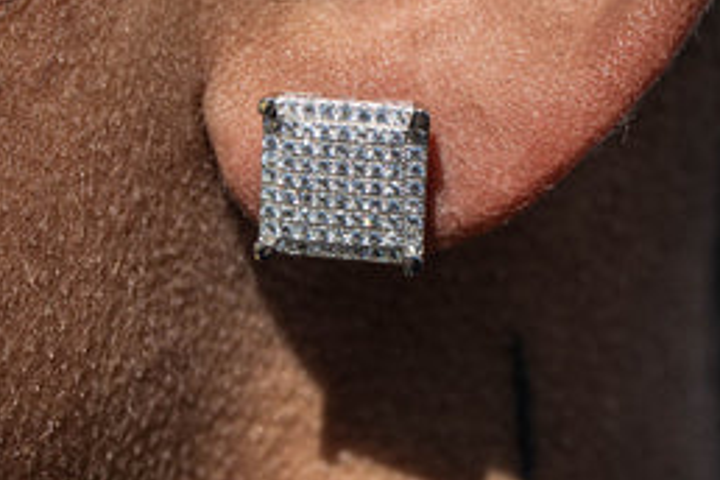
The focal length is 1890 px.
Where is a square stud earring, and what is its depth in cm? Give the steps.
Location: (344, 180)
Edge pixels: (260, 113), (422, 227)
Size in pixels = √((422 - 260)² + (227 - 113)²) = 198 px
Actual size ≈ 1.3 cm
Distance from the camera = focal length × actual size / size in pixels = 1890 × 1.3 / 198 = 12.4 cm
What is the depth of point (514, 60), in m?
0.120
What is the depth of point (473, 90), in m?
0.120
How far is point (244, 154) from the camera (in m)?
0.122
